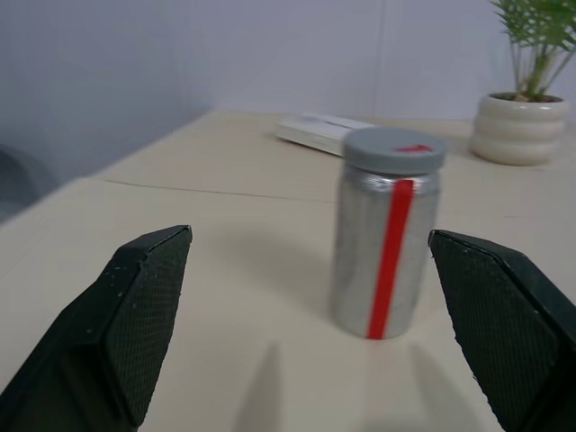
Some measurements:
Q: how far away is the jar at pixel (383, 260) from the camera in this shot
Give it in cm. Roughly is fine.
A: 19cm
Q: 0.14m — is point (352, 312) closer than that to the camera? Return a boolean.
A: false
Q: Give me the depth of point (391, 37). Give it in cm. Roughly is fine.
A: 67cm
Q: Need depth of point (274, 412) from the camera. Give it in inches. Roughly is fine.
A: 7in
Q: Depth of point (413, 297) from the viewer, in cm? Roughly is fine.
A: 21cm
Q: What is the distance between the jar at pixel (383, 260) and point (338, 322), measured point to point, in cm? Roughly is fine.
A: 6cm
